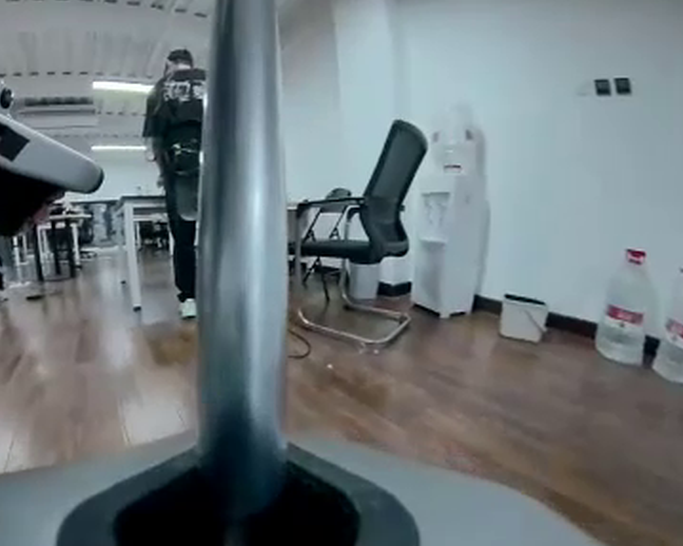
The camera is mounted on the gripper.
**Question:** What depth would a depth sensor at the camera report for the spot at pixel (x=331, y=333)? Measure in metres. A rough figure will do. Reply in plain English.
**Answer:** Relative to the camera, the spot at pixel (x=331, y=333) sits at a depth of 1.4 metres.

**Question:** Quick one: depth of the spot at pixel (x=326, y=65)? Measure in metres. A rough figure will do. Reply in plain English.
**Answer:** Looking through the camera, the spot at pixel (x=326, y=65) is about 2.4 metres away.

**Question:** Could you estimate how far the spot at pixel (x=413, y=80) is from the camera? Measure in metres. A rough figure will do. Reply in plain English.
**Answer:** In camera coordinates, the spot at pixel (x=413, y=80) has a depth of 1.9 metres.

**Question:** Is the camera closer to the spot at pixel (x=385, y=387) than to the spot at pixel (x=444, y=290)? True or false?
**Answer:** true

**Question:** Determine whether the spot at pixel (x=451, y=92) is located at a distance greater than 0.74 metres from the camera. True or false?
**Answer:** true

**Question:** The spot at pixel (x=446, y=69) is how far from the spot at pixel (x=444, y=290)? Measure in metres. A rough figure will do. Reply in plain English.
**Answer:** A straight line from the spot at pixel (x=444, y=290) to the spot at pixel (x=446, y=69) would be 1.5 metres long.

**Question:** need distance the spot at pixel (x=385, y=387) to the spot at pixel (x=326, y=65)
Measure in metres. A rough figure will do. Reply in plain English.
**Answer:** Straight-line distance, the spot at pixel (x=385, y=387) to the spot at pixel (x=326, y=65): 2.7 metres.

